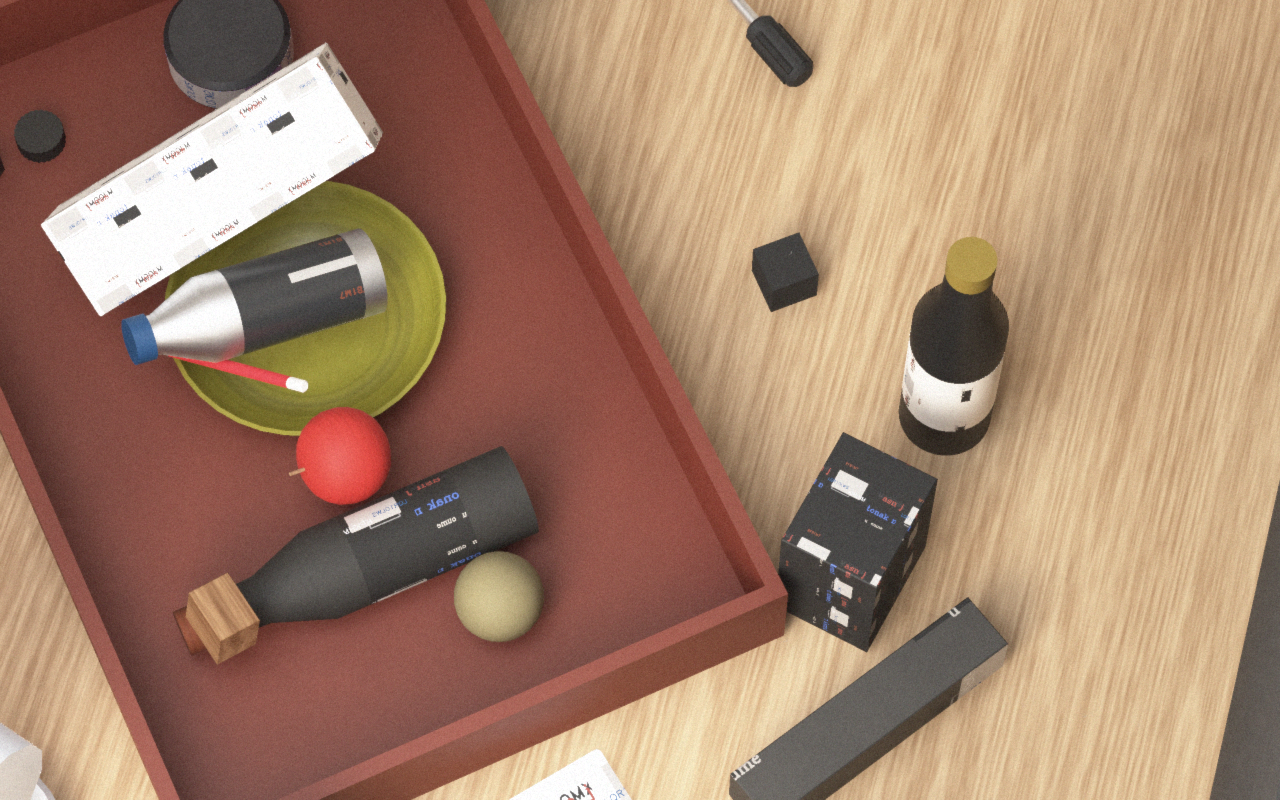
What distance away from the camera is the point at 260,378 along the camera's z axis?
241.3 cm

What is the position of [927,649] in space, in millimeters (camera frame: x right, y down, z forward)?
(178, 155, 2388)

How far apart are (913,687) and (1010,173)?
0.387 metres

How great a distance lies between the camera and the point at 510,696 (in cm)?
241.9

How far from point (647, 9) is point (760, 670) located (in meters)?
0.481

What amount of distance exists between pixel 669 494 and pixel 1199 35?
493mm

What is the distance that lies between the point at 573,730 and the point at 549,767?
0.028 m

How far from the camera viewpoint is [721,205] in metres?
2.559

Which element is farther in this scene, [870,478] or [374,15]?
[374,15]

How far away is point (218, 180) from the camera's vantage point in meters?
2.424

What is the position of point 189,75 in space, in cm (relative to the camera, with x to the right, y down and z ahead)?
(-29.9, -21.6, 255.7)

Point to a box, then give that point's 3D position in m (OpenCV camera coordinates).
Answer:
(875, 711), at (0.145, 0.192, 2.372)

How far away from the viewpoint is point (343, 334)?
2514mm

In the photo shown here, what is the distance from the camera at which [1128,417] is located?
2497 mm

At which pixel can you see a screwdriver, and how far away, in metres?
(775, 46), 2.581 metres

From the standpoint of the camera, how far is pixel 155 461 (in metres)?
2.483

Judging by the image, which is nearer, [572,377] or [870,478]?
[870,478]

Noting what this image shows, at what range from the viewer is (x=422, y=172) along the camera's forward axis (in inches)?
101.01
